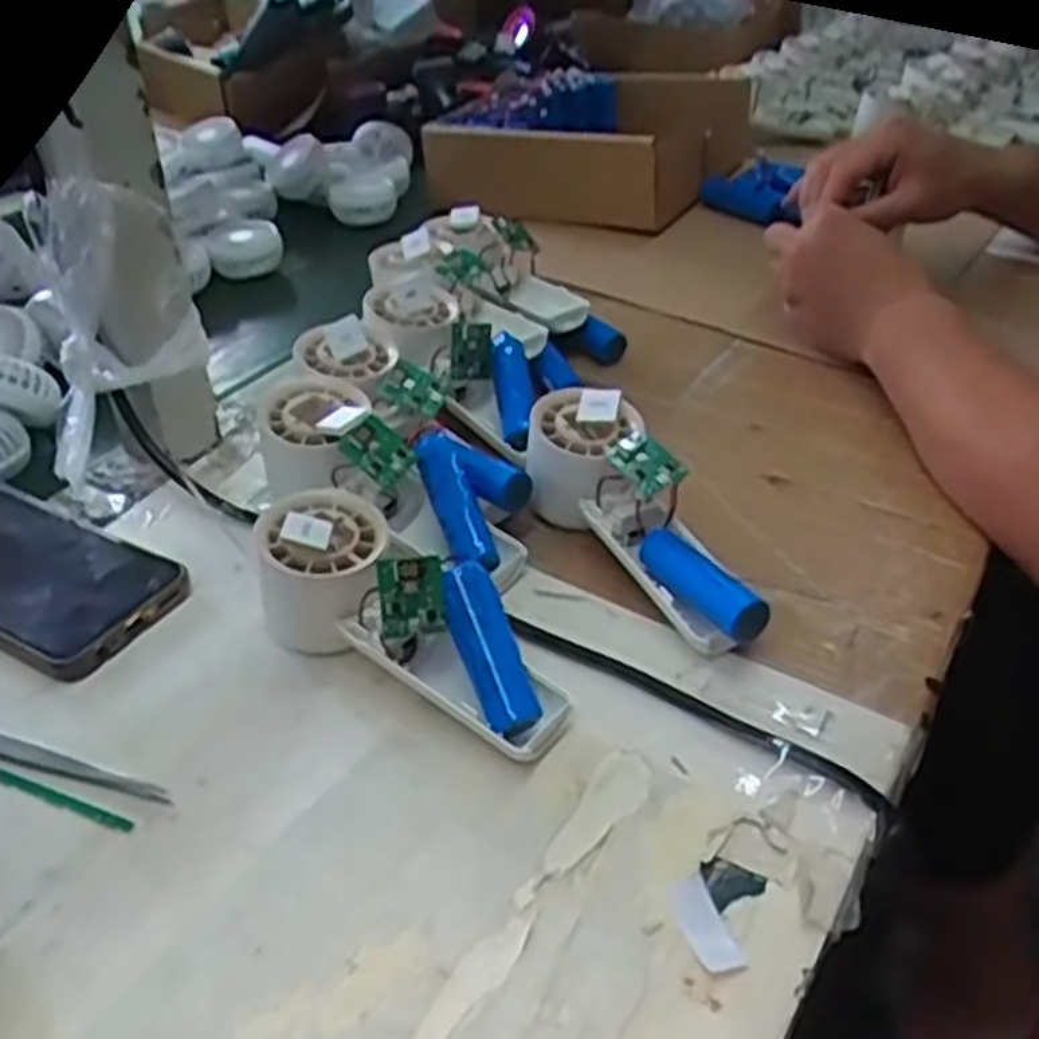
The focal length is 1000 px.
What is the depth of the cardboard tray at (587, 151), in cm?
94.8
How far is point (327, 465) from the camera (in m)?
0.482
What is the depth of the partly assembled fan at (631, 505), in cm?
48.3
